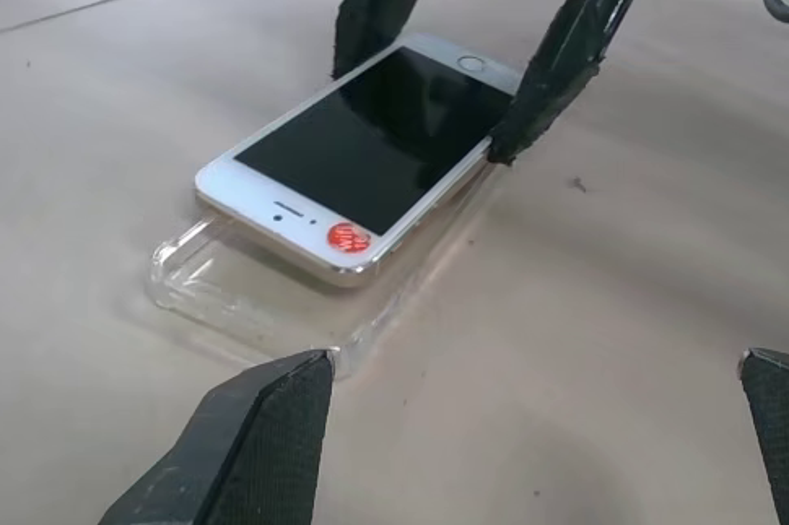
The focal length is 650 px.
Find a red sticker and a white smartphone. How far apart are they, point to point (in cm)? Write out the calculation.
Red sticker: at (345, 238), depth ≈ 16.4 cm
White smartphone: at (348, 169), depth ≈ 18.1 cm
Difference across the image ≈ 2.2 cm
Depth difference = 18.1 − 16.4 = 1.7 cm
Straight-line distance = √(difference across the image² + depth difference²) = √(2.2² + 1.7²) = 2.8 cm
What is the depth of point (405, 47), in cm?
22.4
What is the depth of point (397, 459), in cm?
13.6
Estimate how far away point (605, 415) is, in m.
0.151
